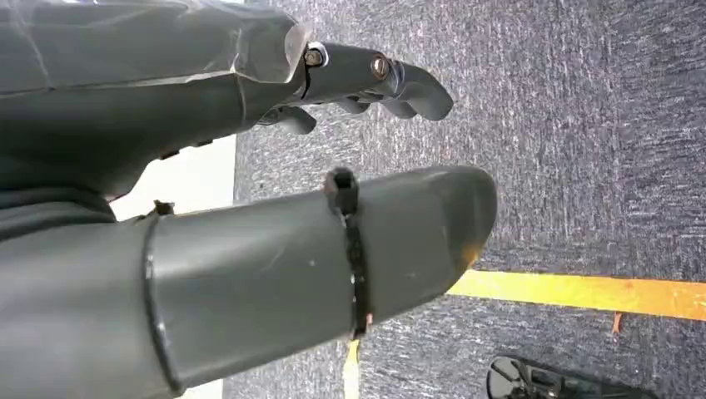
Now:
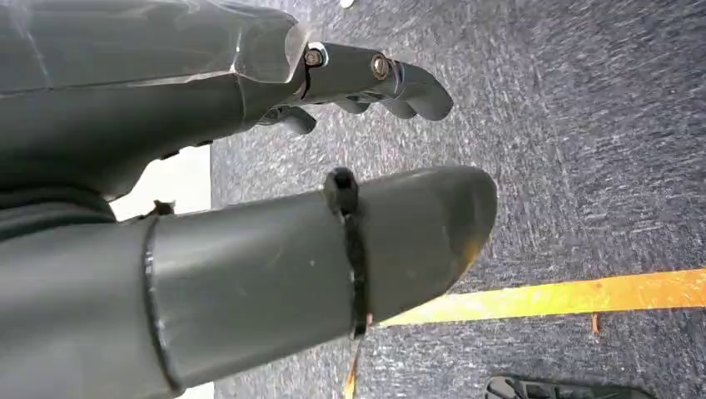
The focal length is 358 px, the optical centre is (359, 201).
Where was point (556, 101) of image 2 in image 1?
[624, 81]
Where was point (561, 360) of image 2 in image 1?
[573, 352]
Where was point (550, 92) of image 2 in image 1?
[619, 69]
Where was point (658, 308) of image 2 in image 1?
[691, 319]
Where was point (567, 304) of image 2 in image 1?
[590, 299]
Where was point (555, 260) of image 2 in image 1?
[586, 253]
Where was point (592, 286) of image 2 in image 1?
[622, 285]
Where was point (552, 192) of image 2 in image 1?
[597, 181]
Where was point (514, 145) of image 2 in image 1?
[565, 125]
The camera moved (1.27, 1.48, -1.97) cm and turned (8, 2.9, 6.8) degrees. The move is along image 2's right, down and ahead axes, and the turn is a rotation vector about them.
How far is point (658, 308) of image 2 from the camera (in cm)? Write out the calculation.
In image 1: (691, 319)
Lens distortion: small
Without the rotation = (691, 319) rotated by (-8, -2.9, -6.8) degrees = (688, 330)
Parallax in x = 688 − 658 = 30 px
Pixels from centre = 688 − 359 = 329 px
Depth = (focal length × move right − pixels from centre × move ahead) / parallax = (358 × 1.27 − 329 × (-1.97)) / 30 = (454.66 − (-648.13)) / 30 = 1102.79 / 30 = 36.8 cm
